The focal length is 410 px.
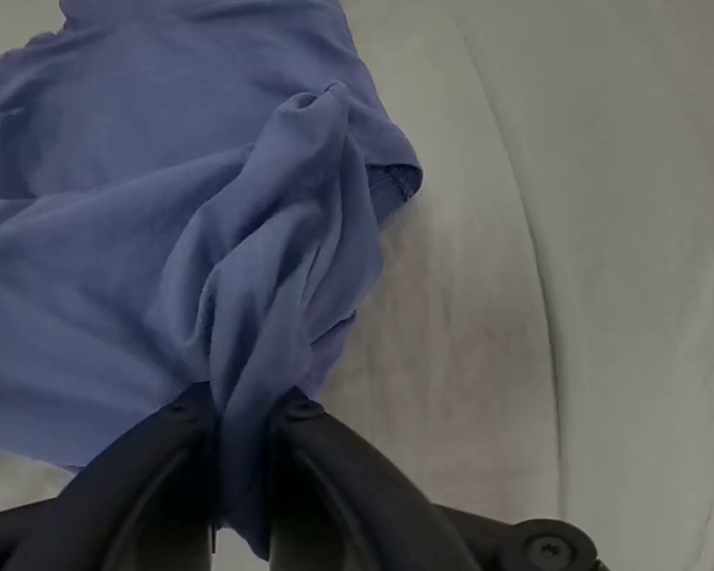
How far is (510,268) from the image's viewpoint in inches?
7.05

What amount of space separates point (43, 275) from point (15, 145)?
0.115 metres

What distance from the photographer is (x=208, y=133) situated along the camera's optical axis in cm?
18.9

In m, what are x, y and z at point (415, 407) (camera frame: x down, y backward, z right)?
(0.048, -0.159, 0.024)

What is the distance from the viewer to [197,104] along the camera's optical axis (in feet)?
0.640

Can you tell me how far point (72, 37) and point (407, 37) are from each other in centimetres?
24.5

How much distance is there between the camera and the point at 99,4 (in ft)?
0.742

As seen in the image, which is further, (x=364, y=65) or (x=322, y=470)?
(x=364, y=65)

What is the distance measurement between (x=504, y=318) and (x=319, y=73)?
156mm

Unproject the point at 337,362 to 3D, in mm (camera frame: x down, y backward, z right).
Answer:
(31, -163, -7)

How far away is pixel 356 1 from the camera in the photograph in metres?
0.246

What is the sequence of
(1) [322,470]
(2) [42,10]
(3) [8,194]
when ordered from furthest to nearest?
(2) [42,10]
(3) [8,194]
(1) [322,470]

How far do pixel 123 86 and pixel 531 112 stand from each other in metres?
0.246

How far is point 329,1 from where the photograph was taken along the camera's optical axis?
0.226 m

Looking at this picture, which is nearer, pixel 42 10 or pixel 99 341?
pixel 99 341

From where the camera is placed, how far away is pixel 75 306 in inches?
5.87

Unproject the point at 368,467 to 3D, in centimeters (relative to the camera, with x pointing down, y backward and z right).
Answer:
(3.6, -7.7, 0.4)

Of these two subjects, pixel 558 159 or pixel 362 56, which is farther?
pixel 362 56

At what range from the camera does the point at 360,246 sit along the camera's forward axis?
0.158 m

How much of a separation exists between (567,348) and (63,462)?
0.719 feet

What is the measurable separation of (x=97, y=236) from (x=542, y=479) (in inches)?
8.37

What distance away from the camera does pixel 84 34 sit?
8.35 inches

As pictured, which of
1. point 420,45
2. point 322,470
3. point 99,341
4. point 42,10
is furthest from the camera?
point 42,10
